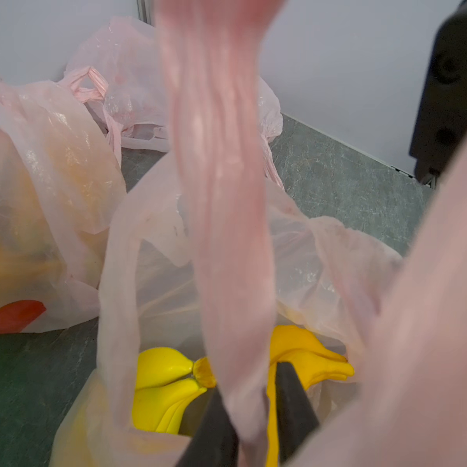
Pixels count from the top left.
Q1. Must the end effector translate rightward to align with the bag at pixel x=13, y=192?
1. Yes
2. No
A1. 2

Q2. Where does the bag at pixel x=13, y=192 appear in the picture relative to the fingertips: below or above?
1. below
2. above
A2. 2

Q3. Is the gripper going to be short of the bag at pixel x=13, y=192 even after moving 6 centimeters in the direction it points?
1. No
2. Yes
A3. 2

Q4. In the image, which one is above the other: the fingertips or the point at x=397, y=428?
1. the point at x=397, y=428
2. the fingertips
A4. 2

